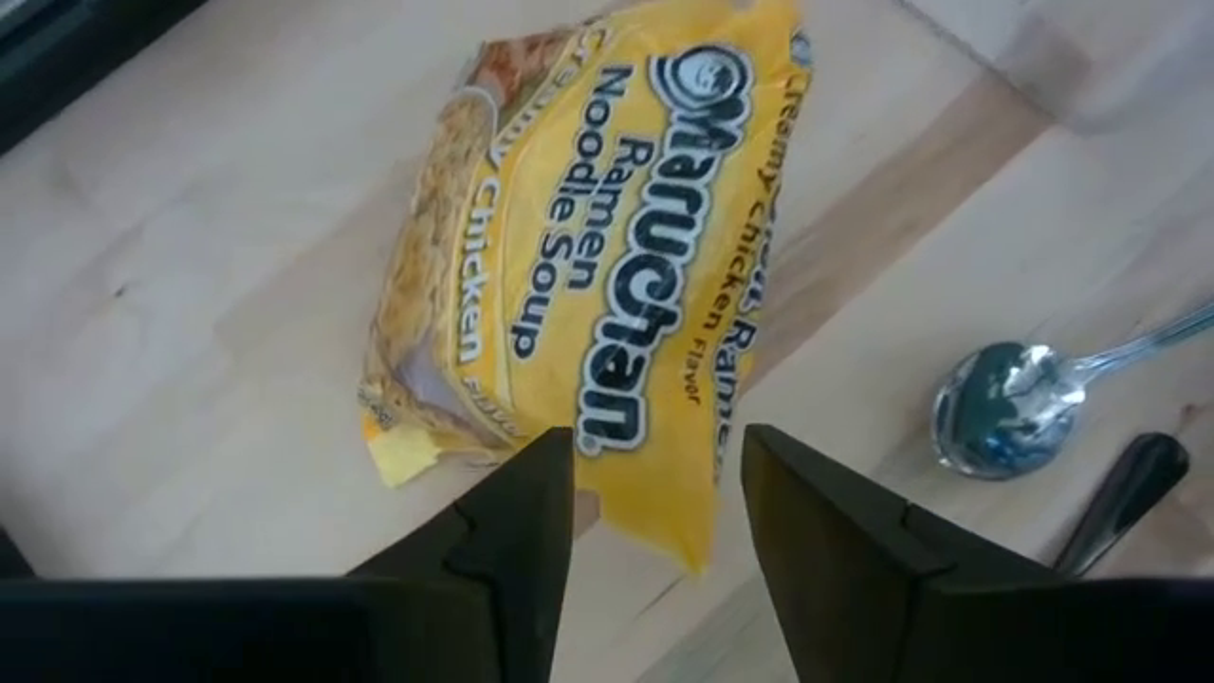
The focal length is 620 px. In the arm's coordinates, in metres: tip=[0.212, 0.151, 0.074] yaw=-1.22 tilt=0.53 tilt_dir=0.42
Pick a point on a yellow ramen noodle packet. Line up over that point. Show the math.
Yellow ramen noodle packet: at (590, 266)
Spot straight below the gripper: (665, 455)
Gap right in the image ≈ -0.015 m
Gap up in the image ≈ 0.038 m
Image right, in the arm's axes = (cos(yaw), sin(yaw)) = (cos(-1.22), sin(-1.22)) = (0.344, -0.939)
Image up, in the arm's axes = (-sin(yaw), cos(yaw)) = (0.939, 0.344)
Move = gap right * image right + gap up * image up = -0.015 * (0.344, -0.939) + 0.038 * (0.939, 0.344) = (0.031, 0.027) m
New position = tip + move = (0.212, 0.151) + (0.031, 0.027) = (0.243, 0.178) m
Length of the move = sqrt(0.031^2 + 0.027^2) = 0.041 m
Lined up before moving (within 0.02 m)? 0.041 >= 0.02, so no
